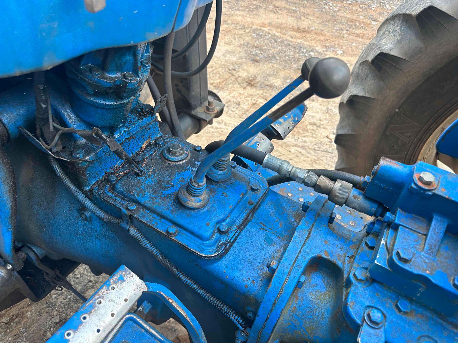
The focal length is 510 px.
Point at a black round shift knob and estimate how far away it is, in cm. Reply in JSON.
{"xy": [329, 77], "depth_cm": 63.6}
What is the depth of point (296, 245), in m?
0.80
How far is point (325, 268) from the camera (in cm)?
81.5
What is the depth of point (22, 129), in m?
0.78
